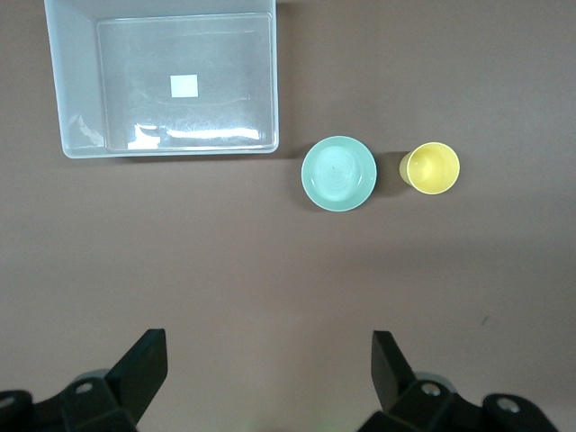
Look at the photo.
Point x=23, y=184 has a depth from the camera of 62.1 cm.
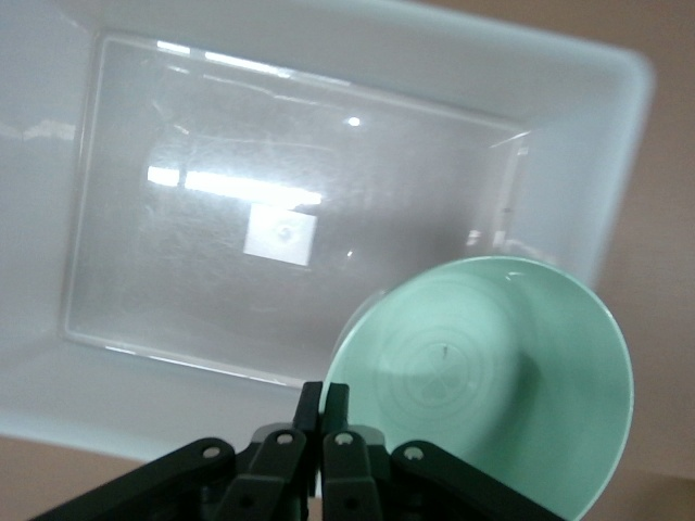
Point x=542, y=276 has a depth from the camera of 15.6 cm.
